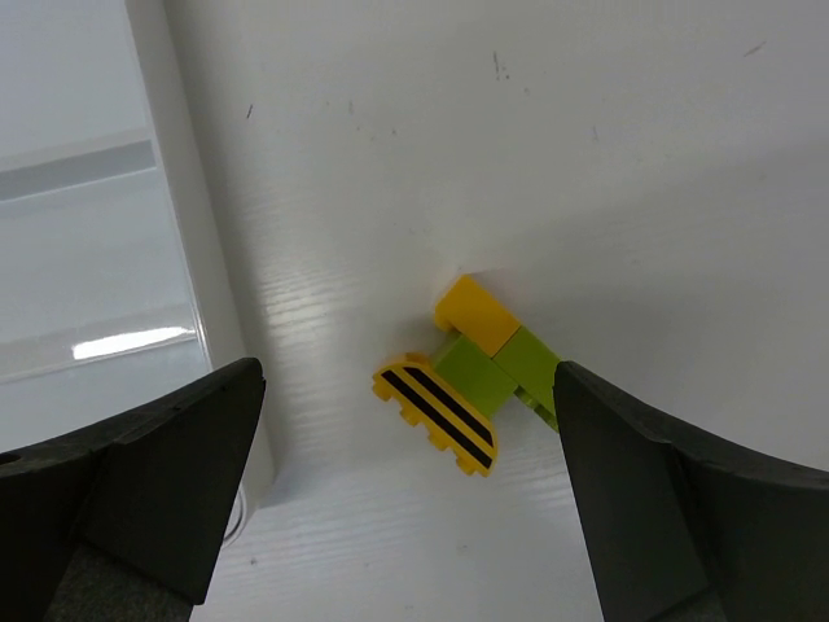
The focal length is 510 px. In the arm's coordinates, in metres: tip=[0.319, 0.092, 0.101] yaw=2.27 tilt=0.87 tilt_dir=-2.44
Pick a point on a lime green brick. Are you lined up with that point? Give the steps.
Lime green brick: at (461, 363)
Spot straight below the gripper: (414, 350)
Offset right in the image ~ 0.019 m
Offset up in the image ~ -0.003 m
Image right, in the arm's axes = (cos(yaw), sin(yaw)) = (cos(2.27), sin(2.27)) = (-0.644, 0.765)
Image up, in the arm's axes = (-sin(yaw), cos(yaw)) = (-0.765, -0.644)
Move = offset right * image right + offset up * image up = 0.019 * (-0.644, 0.765) + (-0.003) * (-0.765, -0.644) = (-0.010, 0.016) m
Goal = tip + move = (0.319, 0.092) + (-0.010, 0.016) = (0.309, 0.108) m
Distance to move = sqrt((-0.010)**2 + 0.016**2) = 0.019 m
Lined up (within 0.02 m)? 0.019 < 0.02, so yes
